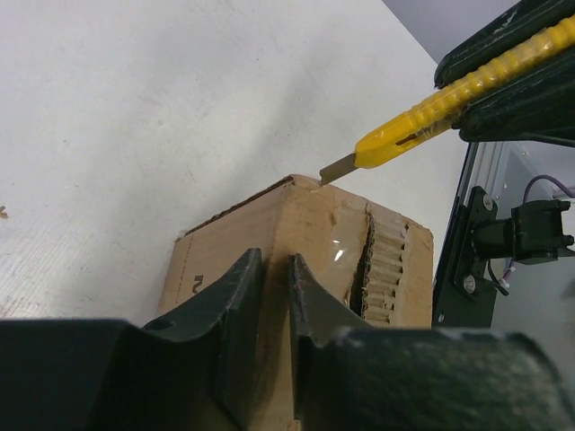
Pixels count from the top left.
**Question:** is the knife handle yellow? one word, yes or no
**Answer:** yes

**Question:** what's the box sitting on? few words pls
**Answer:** a white table

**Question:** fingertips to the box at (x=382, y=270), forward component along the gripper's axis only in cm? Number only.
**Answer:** 0.9

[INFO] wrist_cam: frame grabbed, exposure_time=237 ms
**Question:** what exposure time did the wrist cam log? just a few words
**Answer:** 237 ms

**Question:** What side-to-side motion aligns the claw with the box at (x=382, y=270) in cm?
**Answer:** right by 5.2

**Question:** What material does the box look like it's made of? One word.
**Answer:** cardboard

